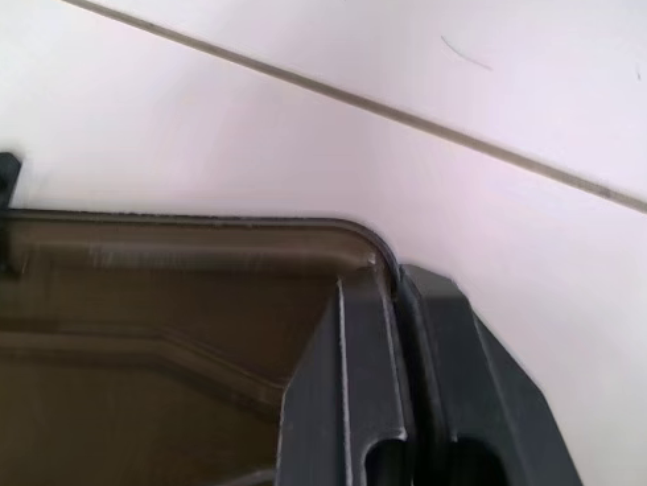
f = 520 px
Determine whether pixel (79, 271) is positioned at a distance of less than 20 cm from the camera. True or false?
true
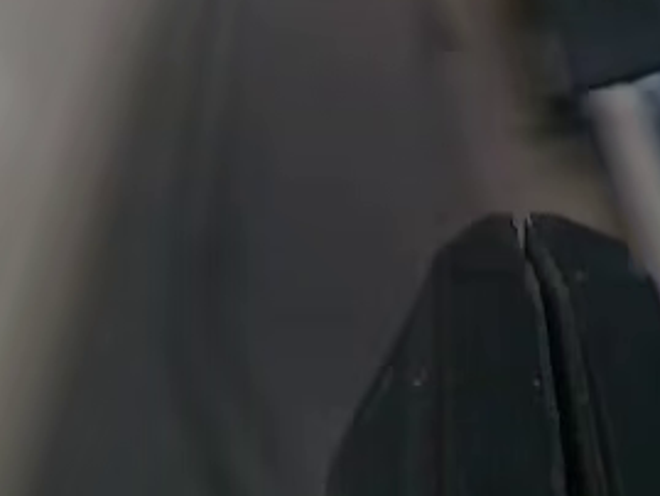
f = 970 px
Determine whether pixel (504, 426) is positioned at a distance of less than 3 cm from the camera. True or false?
false
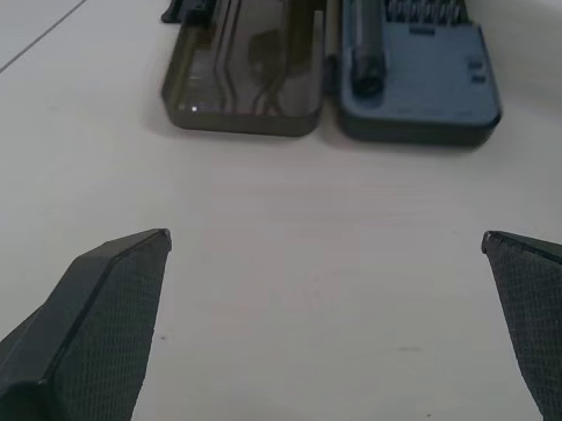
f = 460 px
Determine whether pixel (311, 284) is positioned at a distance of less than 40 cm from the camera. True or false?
true
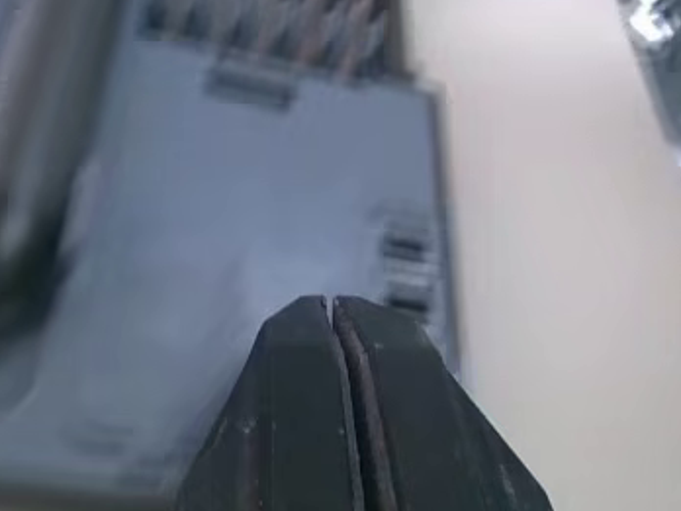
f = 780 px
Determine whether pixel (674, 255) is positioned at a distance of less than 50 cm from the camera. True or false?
true
